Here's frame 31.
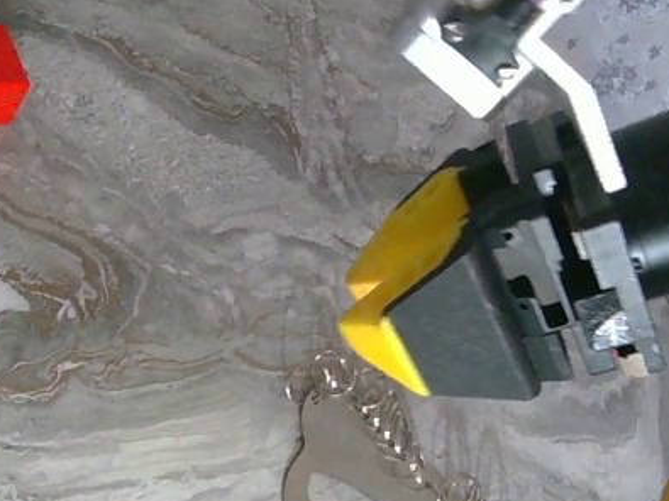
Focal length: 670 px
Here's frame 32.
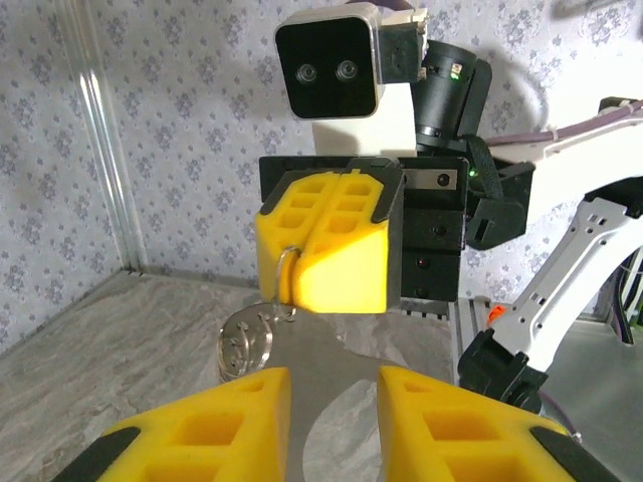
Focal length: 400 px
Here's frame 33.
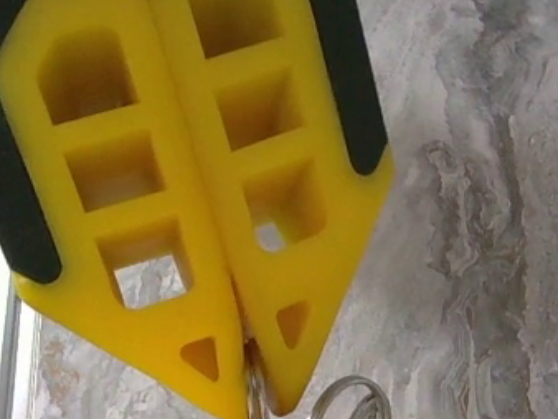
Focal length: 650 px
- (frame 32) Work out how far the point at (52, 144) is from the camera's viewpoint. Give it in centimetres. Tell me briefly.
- The depth of the point at (52, 144) is 72.2 cm.
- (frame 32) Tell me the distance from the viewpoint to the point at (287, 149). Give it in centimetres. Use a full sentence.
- The estimated depth of the point at (287, 149) from the camera is 75.3 cm.
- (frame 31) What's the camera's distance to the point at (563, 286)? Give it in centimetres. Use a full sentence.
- Seen from the camera, the point at (563, 286) lies at a depth of 19.6 cm.
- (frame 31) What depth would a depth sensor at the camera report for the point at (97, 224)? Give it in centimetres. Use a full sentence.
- From the lens, the point at (97, 224) is about 28.4 cm away.
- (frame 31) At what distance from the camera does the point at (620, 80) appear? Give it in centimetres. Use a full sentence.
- The point at (620, 80) lies at roughly 71.6 cm from the camera.
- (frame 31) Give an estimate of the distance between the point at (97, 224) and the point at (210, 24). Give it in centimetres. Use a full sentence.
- Measured in 3D, the distance from the point at (97, 224) to the point at (210, 24) is 16.1 cm.
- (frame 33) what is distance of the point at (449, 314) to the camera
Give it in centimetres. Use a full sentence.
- The distance between the camera and the point at (449, 314) comes out to 42.0 cm.
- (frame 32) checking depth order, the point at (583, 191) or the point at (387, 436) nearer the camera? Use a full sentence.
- Between the point at (583, 191) and the point at (387, 436), the one closer to the camera is the point at (387, 436).
